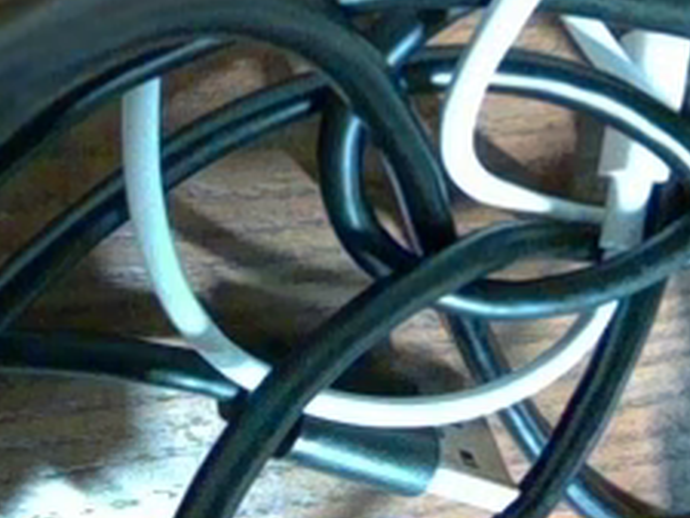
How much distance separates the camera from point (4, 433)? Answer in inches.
3.9 inches

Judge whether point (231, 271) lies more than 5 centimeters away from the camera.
Yes

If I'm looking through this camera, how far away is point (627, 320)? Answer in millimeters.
125 millimeters

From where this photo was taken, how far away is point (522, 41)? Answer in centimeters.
11.7 centimeters

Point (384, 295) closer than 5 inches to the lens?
Yes

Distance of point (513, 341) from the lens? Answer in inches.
5.1 inches

